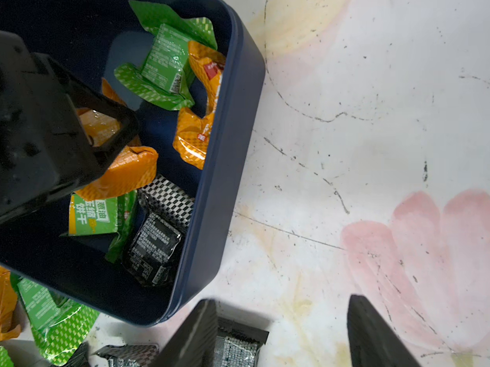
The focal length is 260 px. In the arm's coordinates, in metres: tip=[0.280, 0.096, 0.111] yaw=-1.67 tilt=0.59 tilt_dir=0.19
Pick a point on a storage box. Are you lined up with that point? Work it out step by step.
Storage box: pixel (217, 177)
Where the gripper would land: (305, 252)
Gap right in the image: about -0.050 m
Gap up in the image: about 0.048 m
Image right, in the arm's axes = (cos(yaw), sin(yaw)) = (cos(-1.67), sin(-1.67)) = (-0.099, -0.995)
Image up, in the arm's axes = (-sin(yaw), cos(yaw)) = (0.995, -0.099)
Move = gap right * image right + gap up * image up = -0.050 * (-0.099, -0.995) + 0.048 * (0.995, -0.099) = (0.053, 0.045) m
Goal = tip + move = (0.280, 0.096) + (0.053, 0.045) = (0.333, 0.141) m
Distance to move = sqrt(0.053^2 + 0.045^2) = 0.070 m
Lined up (within 0.02 m)? 0.070 >= 0.02, so no
